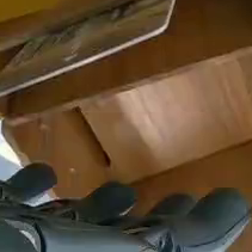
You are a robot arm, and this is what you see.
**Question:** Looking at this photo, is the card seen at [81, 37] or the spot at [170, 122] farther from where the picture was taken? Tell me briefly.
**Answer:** The spot at [170, 122] sits farther back.

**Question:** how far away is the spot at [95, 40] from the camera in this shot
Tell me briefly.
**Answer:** Depth: 13.4cm.

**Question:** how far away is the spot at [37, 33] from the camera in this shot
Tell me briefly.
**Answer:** Its depth is about 16.0cm.

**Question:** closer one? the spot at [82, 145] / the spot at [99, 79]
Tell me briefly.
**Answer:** The spot at [99, 79] is nearer.

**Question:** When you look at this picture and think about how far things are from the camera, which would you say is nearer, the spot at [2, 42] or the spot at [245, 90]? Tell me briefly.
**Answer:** The spot at [2, 42], by the look of it.

